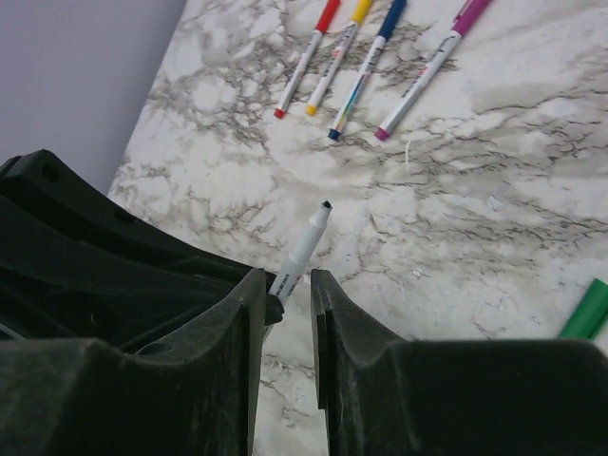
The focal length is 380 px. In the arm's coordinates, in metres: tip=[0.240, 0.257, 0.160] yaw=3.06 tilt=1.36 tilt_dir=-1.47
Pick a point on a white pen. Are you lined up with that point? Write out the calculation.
White pen: at (294, 266)
Where the gripper would land if it went straight down: (425, 322)
Offset right in the picture ≈ -0.006 m
Offset up in the picture ≈ 0.008 m
Picture right, in the arm's axes = (cos(yaw), sin(yaw)) = (cos(3.06), sin(3.06)) = (-0.997, 0.082)
Picture up, in the arm's axes = (-sin(yaw), cos(yaw)) = (-0.082, -0.997)
Move = offset right · picture right + offset up · picture up = -0.006 · (-0.997, 0.082) + 0.008 · (-0.082, -0.997) = (0.005, -0.008) m
Target = tip + move = (0.240, 0.257) + (0.005, -0.008) = (0.245, 0.249) m
Length of the move = √(0.005² + (-0.008)²) = 0.009 m
Lined up (within 0.02 m)? 0.009 < 0.02, so yes
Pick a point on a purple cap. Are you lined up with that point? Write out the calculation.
Purple cap: at (461, 23)
Where the gripper would land if it went straight down: (425, 322)
Offset right in the picture ≈ 0.068 m
Offset up in the picture ≈ 0.219 m
Picture right, in the arm's axes = (cos(yaw), sin(yaw)) = (cos(3.06), sin(3.06)) = (-0.997, 0.082)
Picture up, in the arm's axes = (-sin(yaw), cos(yaw)) = (-0.082, -0.997)
Move = offset right · picture right + offset up · picture up = 0.068 · (-0.997, 0.082) + 0.219 · (-0.082, -0.997) = (-0.086, -0.213) m
Target = tip + move = (0.240, 0.257) + (-0.086, -0.213) = (0.154, 0.044) m
Length of the move = √((-0.086)² + (-0.213)²) = 0.230 m
Lined up (within 0.02 m)? 0.230 ≥ 0.02, so no
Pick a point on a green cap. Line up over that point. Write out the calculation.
Green cap: at (587, 318)
Where the gripper would land if it went straight down: (425, 322)
Offset right in the picture ≈ 0.090 m
Offset up in the picture ≈ -0.010 m
Picture right, in the arm's axes = (cos(yaw), sin(yaw)) = (cos(3.06), sin(3.06)) = (-0.997, 0.082)
Picture up, in the arm's axes = (-sin(yaw), cos(yaw)) = (-0.082, -0.997)
Move = offset right · picture right + offset up · picture up = 0.090 · (-0.997, 0.082) + (-0.010) · (-0.082, -0.997) = (-0.089, 0.017) m
Target = tip + move = (0.240, 0.257) + (-0.089, 0.017) = (0.151, 0.274) m
Length of the move = √((-0.089)² + 0.017²) = 0.091 m
Lined up already (within 0.02 m)? 0.091 ≥ 0.02, so no
